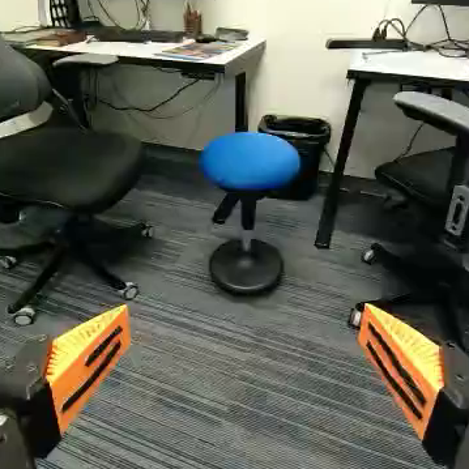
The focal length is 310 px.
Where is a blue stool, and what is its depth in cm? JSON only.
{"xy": [248, 163], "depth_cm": 91.0}
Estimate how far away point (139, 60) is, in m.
1.229
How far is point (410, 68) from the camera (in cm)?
104.9
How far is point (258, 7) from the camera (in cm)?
149.8
